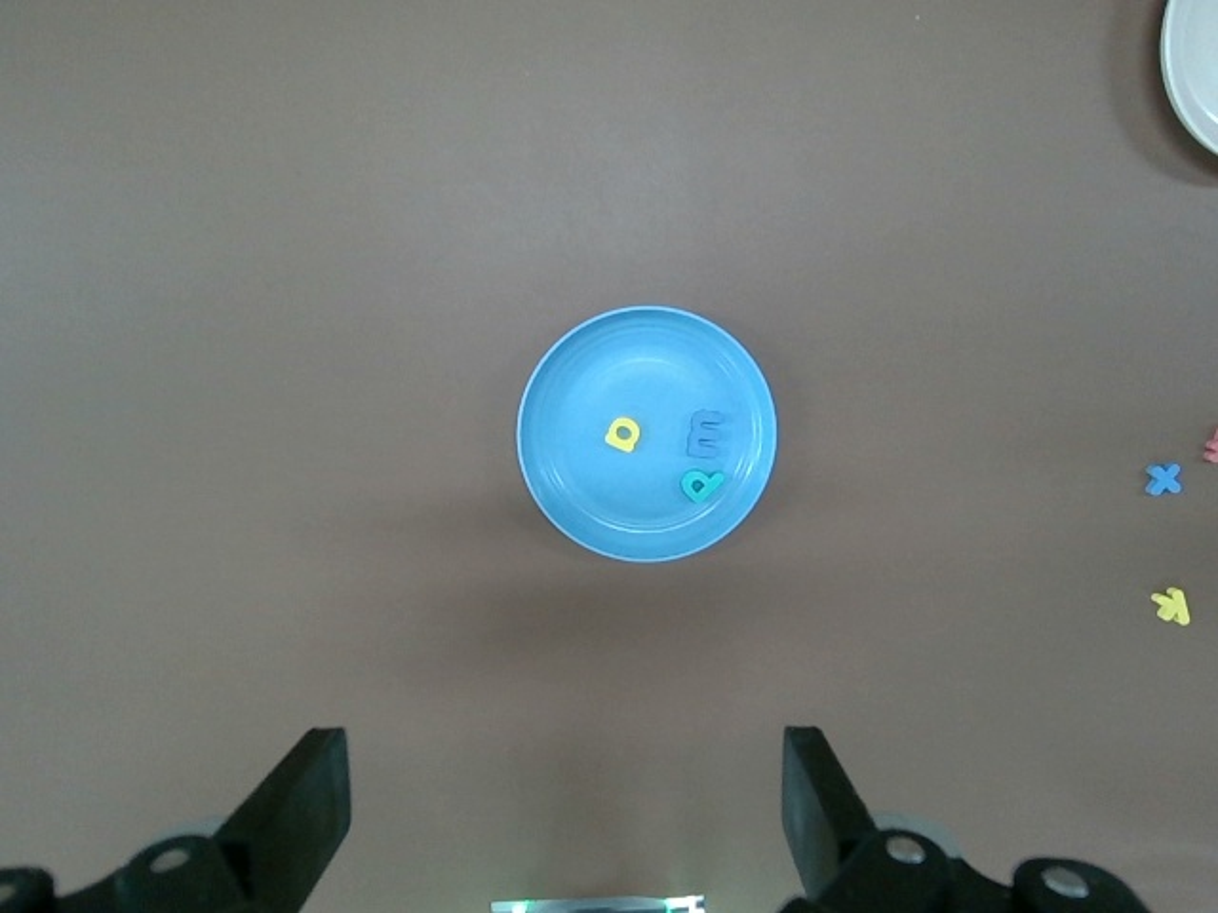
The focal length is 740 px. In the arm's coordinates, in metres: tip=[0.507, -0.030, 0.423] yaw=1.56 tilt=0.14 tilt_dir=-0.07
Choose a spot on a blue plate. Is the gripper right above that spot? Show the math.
Blue plate: pixel (649, 423)
Where the gripper would land: (605, 425)
Offset right in the image ~ 0.034 m
Offset up in the image ~ 0.000 m
Image right, in the arm's axes = (cos(yaw), sin(yaw)) = (cos(1.56), sin(1.56)) = (0.011, 1.000)
Image up, in the arm's axes = (-sin(yaw), cos(yaw)) = (-1.000, 0.011)
Move = offset right * image right + offset up * image up = 0.034 * (0.011, 1.000) + 0.000 * (-1.000, 0.011) = (0.000, 0.034) m
Goal = tip + move = (0.507, -0.030) + (0.000, 0.034) = (0.507, 0.004) m
Length of the move = sqrt(0.000**2 + 0.034**2) = 0.034 m
Lined up (within 0.02 m)? 0.034 >= 0.02, so no
